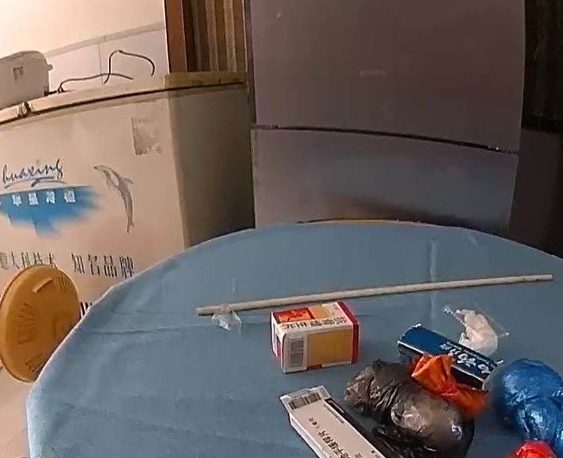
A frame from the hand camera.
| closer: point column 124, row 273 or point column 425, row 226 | Point column 425, row 226. |
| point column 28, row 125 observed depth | 1.264 m. |
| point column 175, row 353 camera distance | 0.480 m. |
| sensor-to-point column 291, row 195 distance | 1.044 m. |
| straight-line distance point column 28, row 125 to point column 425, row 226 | 1.173 m. |
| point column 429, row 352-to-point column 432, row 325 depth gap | 0.145 m. |
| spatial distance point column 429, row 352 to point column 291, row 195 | 0.689 m. |
